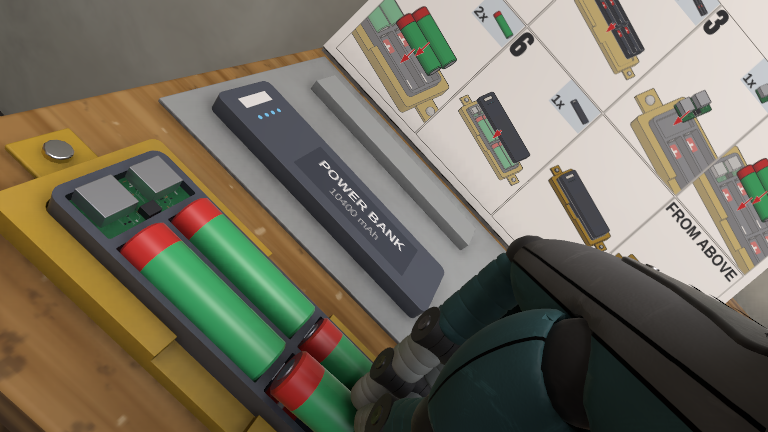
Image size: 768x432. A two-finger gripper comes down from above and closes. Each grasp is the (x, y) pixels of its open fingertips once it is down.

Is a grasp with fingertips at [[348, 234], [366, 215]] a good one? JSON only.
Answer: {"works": false, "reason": "too_narrow"}

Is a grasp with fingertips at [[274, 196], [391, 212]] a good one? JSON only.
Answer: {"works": true}

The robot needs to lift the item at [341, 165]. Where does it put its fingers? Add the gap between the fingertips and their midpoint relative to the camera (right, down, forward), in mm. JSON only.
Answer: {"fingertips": [[281, 215], [367, 180]], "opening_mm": 84, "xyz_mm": [-33, -12, 250]}

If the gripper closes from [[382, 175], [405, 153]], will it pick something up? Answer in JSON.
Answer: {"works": true}

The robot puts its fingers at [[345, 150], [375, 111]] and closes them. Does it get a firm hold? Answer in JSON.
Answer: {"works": true}

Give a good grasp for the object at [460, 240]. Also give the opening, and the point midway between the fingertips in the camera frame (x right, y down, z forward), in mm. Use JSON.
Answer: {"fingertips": [[371, 172], [408, 150]], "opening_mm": 67, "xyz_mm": [6, -43, 321]}

